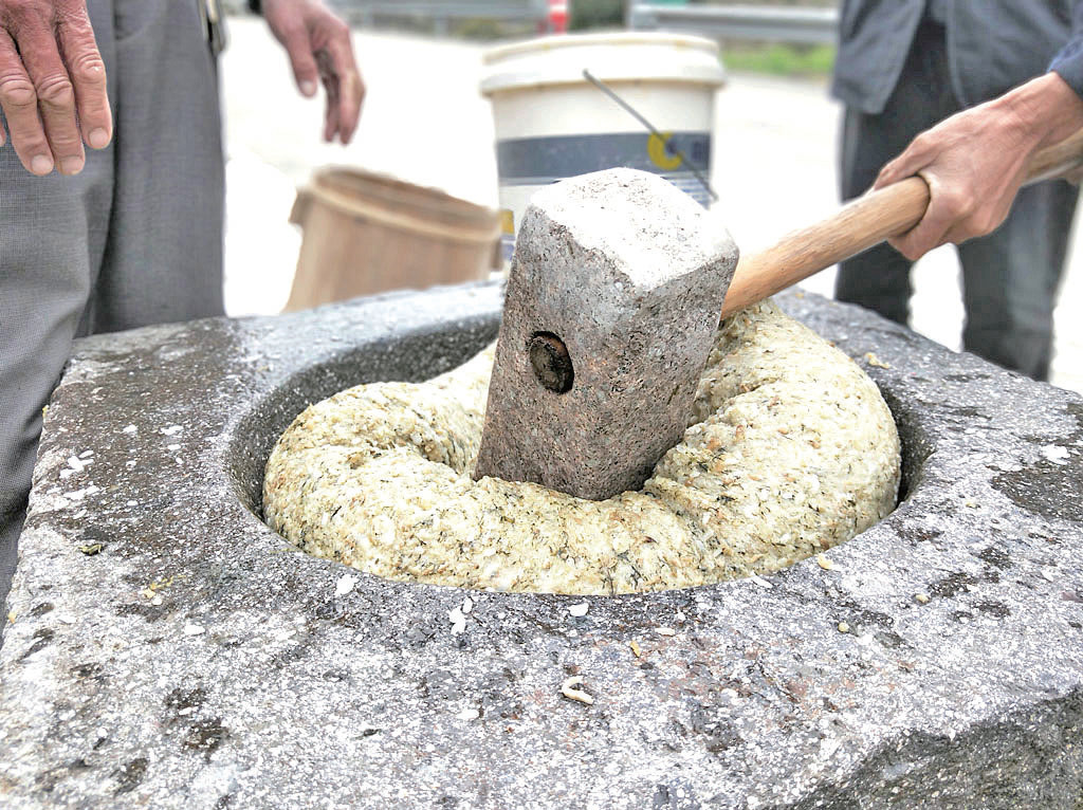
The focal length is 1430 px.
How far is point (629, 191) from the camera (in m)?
1.029
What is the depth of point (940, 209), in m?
1.217
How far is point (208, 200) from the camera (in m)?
1.420
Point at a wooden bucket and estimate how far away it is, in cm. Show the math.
Location: (384, 237)
Opposite edges: (301, 239), (498, 235)
Size in the image = sqrt((498 - 301)^2 + (239 - 235)^2) = 197 px
True size: about 26.9 cm
Depth = focal length * true size / size in the image = 1430 * 26.9 / 197 = 195.3 cm
